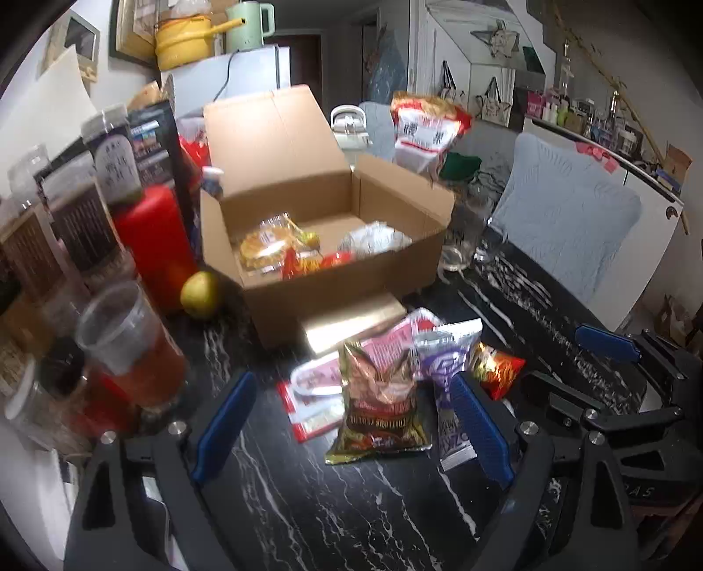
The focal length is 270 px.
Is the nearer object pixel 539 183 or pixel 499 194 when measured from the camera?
pixel 539 183

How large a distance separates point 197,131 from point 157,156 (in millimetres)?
241

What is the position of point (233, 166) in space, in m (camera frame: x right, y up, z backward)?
(-0.188, 0.212, -0.371)

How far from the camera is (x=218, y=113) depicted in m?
0.379

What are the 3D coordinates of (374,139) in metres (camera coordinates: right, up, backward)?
(0.086, 0.570, -0.852)

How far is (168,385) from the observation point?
0.201 metres

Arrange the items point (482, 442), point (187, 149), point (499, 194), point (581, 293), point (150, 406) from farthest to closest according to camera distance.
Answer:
point (499, 194)
point (581, 293)
point (187, 149)
point (150, 406)
point (482, 442)

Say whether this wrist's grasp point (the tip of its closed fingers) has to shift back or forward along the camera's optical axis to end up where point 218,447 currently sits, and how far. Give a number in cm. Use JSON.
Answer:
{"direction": "back", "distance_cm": 5.8}

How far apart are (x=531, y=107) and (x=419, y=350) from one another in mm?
1920

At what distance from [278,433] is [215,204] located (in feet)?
0.986

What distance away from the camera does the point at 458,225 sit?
0.315 metres

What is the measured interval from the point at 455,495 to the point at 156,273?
375mm

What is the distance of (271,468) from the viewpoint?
183mm

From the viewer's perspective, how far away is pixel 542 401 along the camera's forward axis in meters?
0.105

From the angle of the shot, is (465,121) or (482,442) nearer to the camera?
(482,442)

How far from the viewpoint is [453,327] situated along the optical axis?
0.778 feet

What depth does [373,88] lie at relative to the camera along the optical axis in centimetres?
174.7

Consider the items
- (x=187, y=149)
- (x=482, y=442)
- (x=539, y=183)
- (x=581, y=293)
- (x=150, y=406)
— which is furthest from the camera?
(x=539, y=183)

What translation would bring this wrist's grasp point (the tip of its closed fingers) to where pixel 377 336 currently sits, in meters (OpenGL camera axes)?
(0.026, -0.003, -0.125)

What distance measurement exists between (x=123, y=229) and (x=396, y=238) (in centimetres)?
33.0

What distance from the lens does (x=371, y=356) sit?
0.241 metres

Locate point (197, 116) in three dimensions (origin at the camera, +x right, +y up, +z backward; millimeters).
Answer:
(-342, 404, -430)

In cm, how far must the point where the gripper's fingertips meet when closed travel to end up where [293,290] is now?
12.0

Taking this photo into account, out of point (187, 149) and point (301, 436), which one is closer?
point (301, 436)

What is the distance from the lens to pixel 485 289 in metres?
0.344

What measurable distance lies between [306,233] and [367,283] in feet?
0.538

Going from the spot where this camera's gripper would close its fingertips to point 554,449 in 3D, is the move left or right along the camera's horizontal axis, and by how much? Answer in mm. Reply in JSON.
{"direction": "right", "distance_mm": 64}
